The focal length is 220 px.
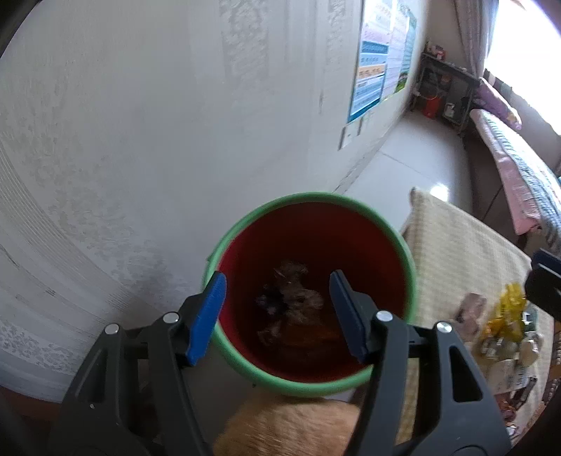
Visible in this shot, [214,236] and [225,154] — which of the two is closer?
[225,154]

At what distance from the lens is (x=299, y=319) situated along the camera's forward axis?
335 mm

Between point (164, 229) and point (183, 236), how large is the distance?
0.138 ft

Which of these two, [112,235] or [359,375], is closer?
[359,375]

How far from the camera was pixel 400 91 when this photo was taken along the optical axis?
1.13 m

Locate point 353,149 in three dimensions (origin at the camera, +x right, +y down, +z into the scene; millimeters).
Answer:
(302, -285, 807)

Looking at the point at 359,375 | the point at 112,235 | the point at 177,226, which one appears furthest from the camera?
the point at 177,226

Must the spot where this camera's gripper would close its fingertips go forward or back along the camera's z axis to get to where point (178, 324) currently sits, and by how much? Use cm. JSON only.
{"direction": "back", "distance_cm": 6.1}

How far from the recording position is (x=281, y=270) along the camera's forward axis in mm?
380

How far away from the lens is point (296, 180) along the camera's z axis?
530 millimetres

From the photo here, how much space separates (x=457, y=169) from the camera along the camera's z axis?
1177 millimetres

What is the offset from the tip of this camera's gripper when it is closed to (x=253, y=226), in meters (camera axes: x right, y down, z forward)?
(-0.034, -0.027, 0.152)

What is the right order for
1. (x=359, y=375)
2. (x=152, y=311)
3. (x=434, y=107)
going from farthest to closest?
1. (x=434, y=107)
2. (x=152, y=311)
3. (x=359, y=375)

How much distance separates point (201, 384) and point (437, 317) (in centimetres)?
53.4

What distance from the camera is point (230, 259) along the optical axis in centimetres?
26.7

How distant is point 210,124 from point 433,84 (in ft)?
8.49

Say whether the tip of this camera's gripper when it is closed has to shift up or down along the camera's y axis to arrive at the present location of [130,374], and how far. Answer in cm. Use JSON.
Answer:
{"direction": "down", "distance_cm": 2.1}

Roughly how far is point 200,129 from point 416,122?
7.000 ft

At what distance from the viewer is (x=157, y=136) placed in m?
0.20

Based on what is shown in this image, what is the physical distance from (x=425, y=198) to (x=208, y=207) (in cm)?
38.2

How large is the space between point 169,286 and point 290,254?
0.733ft

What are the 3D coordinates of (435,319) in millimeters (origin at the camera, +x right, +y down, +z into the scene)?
(198, 126, 200)

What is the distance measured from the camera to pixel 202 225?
1.102ft

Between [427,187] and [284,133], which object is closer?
[284,133]

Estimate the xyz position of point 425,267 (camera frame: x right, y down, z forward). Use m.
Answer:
(0.205, 0.065, 0.247)

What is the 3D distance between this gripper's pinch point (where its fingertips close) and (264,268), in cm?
23.5

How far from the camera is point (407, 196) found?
0.98m
